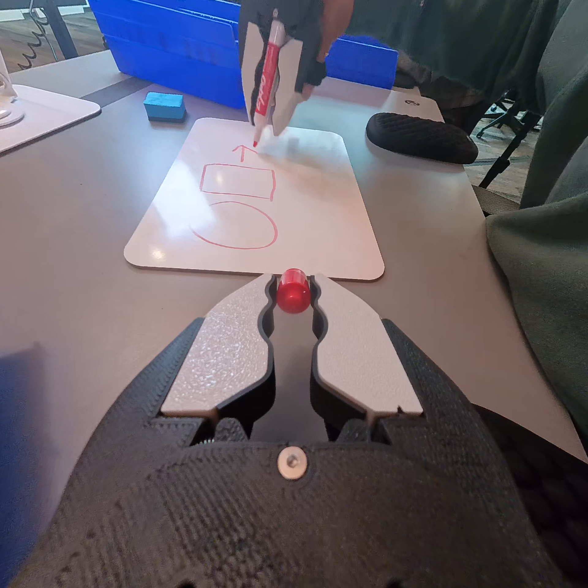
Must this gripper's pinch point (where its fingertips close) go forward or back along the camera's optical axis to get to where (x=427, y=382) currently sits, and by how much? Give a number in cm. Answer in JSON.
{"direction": "back", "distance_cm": 7.3}

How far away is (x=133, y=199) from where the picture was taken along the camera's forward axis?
25.3cm

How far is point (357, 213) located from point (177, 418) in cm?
27.2

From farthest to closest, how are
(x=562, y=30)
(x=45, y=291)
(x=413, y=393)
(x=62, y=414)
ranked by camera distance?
1. (x=562, y=30)
2. (x=45, y=291)
3. (x=62, y=414)
4. (x=413, y=393)

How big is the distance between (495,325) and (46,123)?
0.554m

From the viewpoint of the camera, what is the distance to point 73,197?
9.55 inches

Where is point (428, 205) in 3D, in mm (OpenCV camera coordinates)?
(171, -112, 313)

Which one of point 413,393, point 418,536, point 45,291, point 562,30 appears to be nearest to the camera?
point 418,536

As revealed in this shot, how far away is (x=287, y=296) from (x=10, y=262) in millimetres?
227

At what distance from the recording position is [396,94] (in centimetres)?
61.4

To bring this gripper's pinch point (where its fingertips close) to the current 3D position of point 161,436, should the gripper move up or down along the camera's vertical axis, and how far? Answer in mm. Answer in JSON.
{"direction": "down", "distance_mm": 42}

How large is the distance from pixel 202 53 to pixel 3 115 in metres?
0.277

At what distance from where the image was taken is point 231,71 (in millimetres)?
387

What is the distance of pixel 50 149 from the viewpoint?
11.34 inches

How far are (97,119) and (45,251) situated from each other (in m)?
0.269

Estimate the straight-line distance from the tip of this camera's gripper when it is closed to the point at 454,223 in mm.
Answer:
255

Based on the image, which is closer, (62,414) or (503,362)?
(62,414)

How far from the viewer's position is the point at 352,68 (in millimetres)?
615

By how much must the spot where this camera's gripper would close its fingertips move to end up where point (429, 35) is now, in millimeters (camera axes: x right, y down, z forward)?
(172, -320, 169)

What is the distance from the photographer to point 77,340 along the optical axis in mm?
161

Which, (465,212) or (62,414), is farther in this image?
(465,212)

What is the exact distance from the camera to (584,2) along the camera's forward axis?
0.840ft

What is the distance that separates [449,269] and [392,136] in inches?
10.50

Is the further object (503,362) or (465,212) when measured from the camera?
(465,212)

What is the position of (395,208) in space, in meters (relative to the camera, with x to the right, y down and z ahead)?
(0.123, -0.104, 0.300)

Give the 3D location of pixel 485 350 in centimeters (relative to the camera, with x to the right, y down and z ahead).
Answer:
(15.0, 4.4, 19.3)

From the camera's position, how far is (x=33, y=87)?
38.8 centimetres
